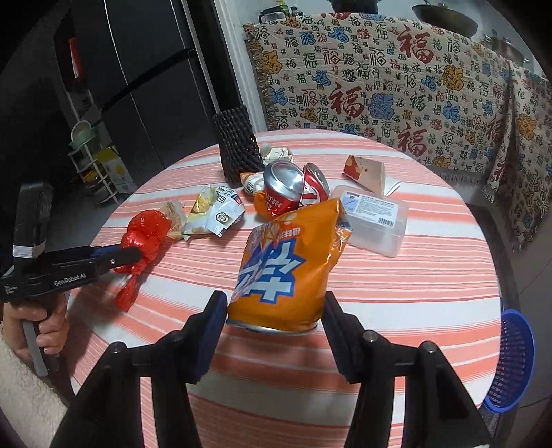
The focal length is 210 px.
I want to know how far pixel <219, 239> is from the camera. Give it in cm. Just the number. 25.3
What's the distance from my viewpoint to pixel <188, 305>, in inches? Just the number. 7.8
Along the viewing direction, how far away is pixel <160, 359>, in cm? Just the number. 5.9
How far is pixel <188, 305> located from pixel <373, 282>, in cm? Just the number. 18.3
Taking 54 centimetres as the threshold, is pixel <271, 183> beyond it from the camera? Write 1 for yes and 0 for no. 0
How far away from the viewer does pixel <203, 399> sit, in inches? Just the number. 5.1
